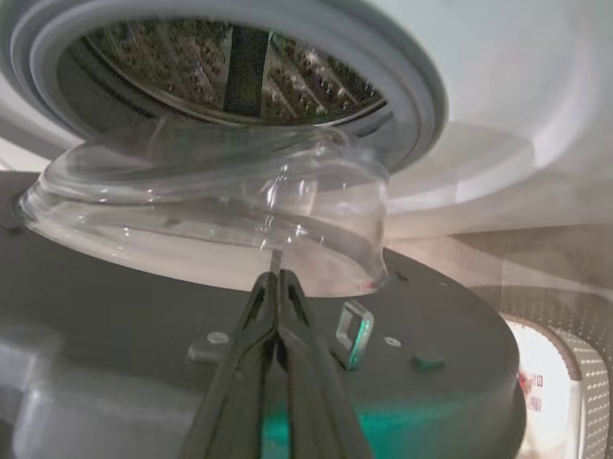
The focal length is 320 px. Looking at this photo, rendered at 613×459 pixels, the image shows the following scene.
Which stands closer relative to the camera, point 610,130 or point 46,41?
point 46,41

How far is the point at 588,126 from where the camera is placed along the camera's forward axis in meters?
0.215

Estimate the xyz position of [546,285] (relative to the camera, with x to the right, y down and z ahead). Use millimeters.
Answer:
(363, 85, 502)

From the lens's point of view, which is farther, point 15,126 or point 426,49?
point 15,126

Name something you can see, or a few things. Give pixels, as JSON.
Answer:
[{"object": "grey rubber drum ring", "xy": [414, 83]}, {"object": "perforated steel drum", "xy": [223, 70]}, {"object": "door", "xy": [58, 287]}]

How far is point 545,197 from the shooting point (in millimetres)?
368

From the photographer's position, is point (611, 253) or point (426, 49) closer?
point (426, 49)

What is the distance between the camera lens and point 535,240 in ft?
1.740

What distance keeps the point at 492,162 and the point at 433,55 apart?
0.166 m

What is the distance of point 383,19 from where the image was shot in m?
0.143

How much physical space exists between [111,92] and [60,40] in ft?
0.366

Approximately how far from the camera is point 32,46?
16.1 cm

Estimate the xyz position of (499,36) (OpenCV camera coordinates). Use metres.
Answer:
(0.091, -0.091, 0.152)

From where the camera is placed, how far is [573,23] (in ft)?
0.449

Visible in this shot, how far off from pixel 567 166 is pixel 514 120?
94mm

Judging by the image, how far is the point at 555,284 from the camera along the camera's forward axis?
493mm

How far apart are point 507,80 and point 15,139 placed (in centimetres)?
40.8

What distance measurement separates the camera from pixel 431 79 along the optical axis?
18.7cm
